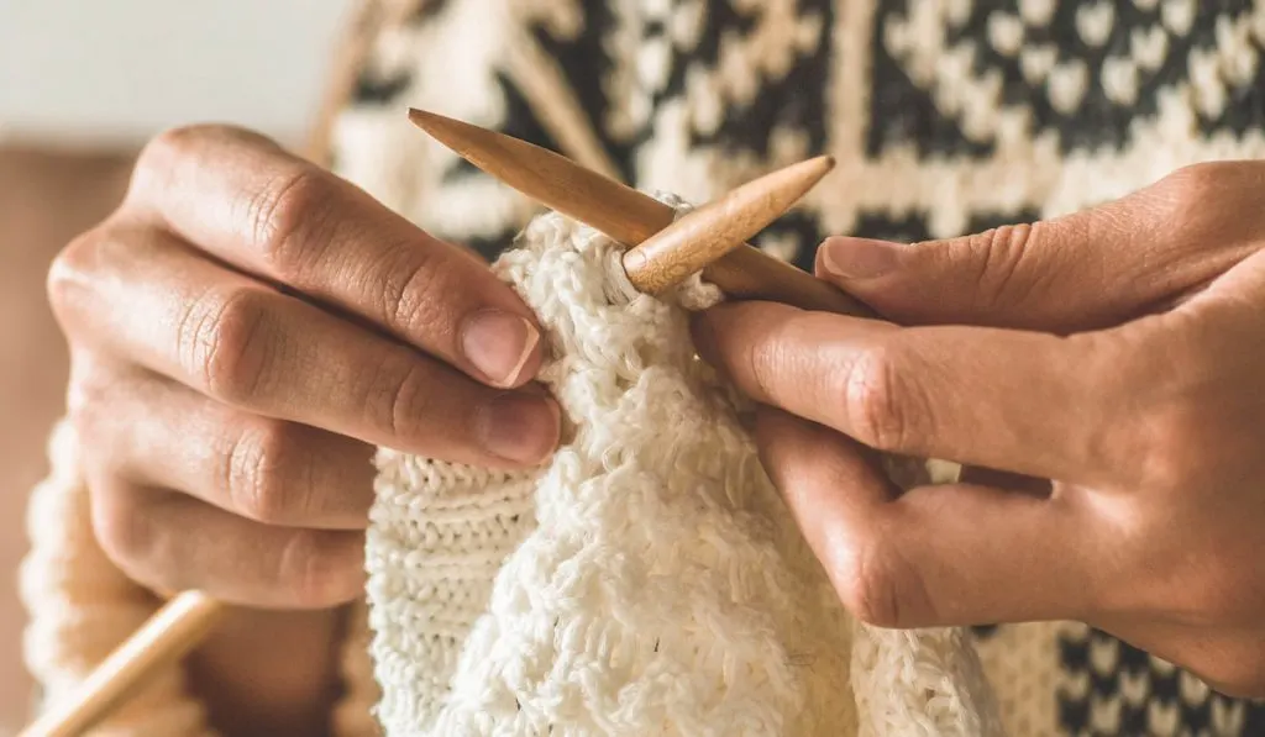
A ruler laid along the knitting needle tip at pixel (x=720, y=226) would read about 0.04 m.
